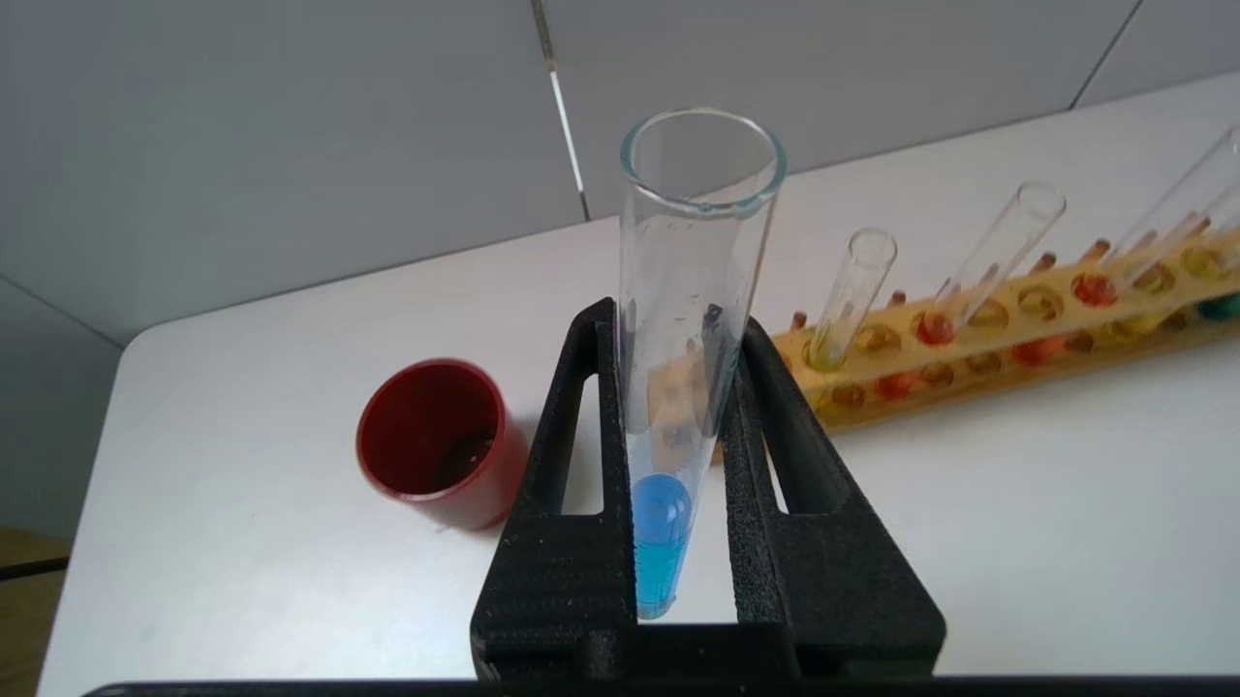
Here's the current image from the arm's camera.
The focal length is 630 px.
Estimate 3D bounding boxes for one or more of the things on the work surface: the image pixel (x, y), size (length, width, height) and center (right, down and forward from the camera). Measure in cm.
red cup: [439, 438], [8.4, 8.0, 9.2], [-9.5, 6.3, 37.2] cm

